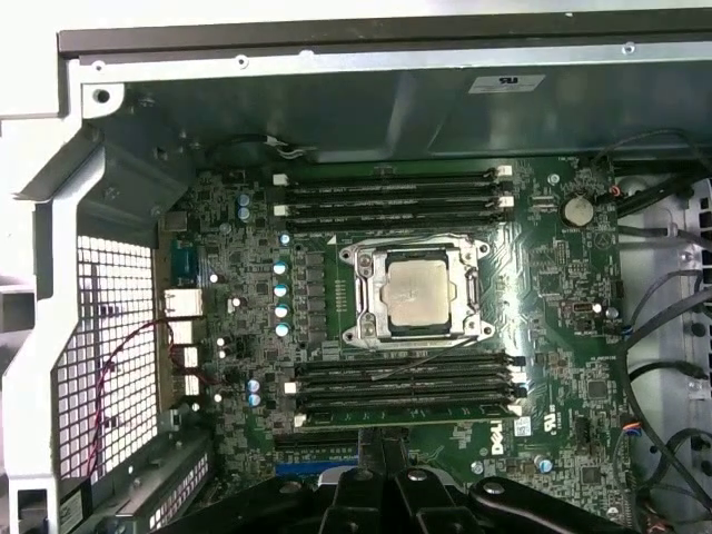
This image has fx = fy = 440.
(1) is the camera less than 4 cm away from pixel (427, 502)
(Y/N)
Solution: N.
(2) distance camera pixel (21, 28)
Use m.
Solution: ~0.151 m.
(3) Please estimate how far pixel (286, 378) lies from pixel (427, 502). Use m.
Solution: ~0.210 m.
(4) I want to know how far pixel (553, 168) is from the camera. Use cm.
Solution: ~30.6 cm.
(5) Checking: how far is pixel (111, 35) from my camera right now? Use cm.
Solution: ~15.2 cm.
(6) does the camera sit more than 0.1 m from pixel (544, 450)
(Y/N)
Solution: Y.
